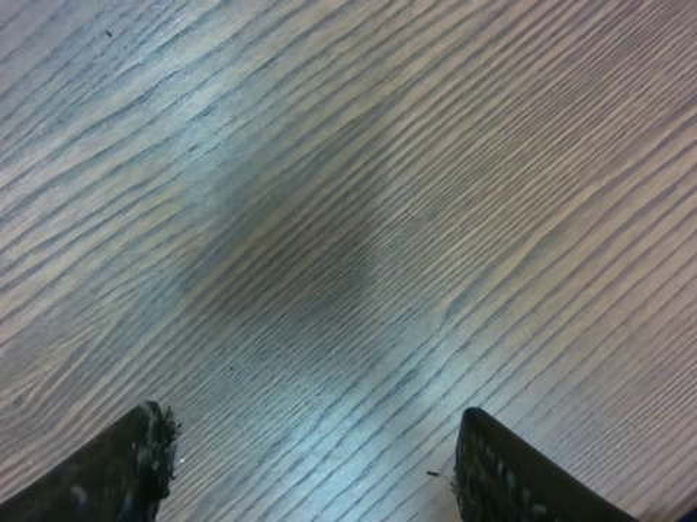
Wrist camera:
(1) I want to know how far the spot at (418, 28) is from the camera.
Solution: 7.8 inches.
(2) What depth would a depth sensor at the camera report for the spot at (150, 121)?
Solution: That's 7.2 inches.
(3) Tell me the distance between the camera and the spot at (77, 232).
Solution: Estimated at 7.2 inches.
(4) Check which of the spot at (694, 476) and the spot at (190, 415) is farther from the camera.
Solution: The spot at (694, 476), it's more distant.
